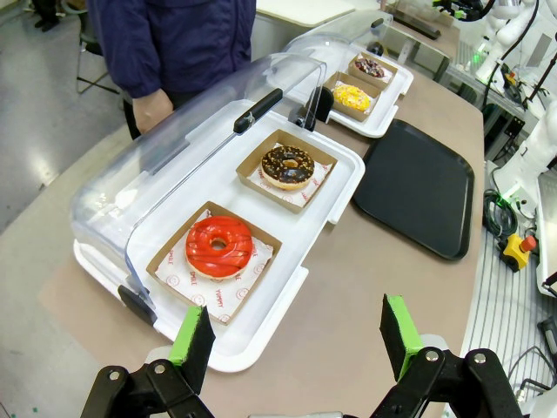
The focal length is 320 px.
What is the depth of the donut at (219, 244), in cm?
43.5
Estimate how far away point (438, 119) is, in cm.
81.1
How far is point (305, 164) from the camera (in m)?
0.548
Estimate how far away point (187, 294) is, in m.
0.401
